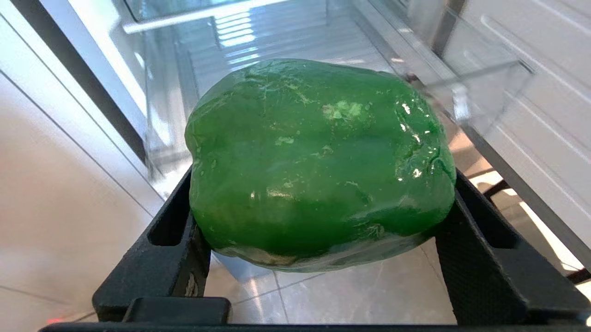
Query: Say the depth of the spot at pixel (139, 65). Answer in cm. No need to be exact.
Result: Estimated at 46 cm.
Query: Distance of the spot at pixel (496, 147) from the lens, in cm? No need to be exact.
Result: That's 44 cm.
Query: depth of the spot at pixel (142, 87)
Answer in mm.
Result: The depth is 467 mm.
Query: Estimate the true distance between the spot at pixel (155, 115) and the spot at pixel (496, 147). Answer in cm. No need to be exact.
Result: I'd say 50 cm.
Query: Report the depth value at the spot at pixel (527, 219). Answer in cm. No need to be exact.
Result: The spot at pixel (527, 219) sits about 116 cm away.
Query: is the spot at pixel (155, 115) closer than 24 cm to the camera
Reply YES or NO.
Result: NO
